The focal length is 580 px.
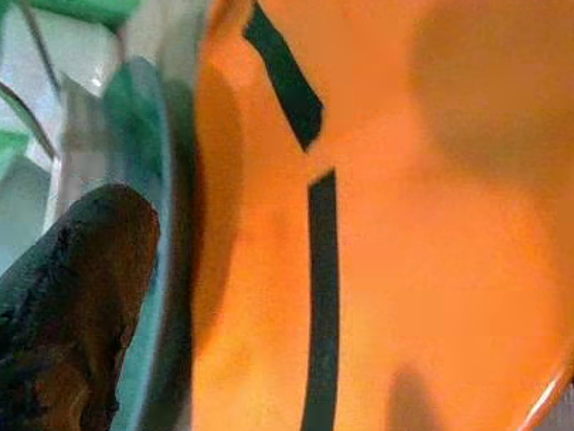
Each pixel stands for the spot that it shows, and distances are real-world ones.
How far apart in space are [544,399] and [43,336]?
6.2cm

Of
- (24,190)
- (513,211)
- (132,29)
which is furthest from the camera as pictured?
(132,29)

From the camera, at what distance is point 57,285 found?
0.070 metres

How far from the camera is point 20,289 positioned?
6.8 centimetres

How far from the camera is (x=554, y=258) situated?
75mm

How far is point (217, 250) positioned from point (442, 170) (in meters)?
0.143

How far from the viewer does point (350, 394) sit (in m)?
0.135

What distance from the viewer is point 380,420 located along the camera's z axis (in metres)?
0.119

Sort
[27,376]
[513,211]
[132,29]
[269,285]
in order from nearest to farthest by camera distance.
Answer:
[27,376], [513,211], [269,285], [132,29]

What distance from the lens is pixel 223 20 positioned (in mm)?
245

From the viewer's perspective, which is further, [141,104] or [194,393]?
[141,104]

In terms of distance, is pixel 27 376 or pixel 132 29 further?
pixel 132 29

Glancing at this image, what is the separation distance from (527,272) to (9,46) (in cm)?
47.2

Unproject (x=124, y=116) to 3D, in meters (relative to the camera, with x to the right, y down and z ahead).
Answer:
(-0.090, -0.055, 0.317)

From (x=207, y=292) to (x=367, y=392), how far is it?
0.122m

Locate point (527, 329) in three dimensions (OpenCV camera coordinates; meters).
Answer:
(0.032, 0.015, 0.077)

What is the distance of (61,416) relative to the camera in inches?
2.61

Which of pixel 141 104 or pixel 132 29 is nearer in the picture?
pixel 141 104

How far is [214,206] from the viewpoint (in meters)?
0.243

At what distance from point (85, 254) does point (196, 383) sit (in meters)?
0.164

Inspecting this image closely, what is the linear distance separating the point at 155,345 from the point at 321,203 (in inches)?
4.54

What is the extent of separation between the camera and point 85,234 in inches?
3.10

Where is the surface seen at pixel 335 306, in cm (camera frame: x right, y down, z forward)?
(1.2, 2.2, 14.2)
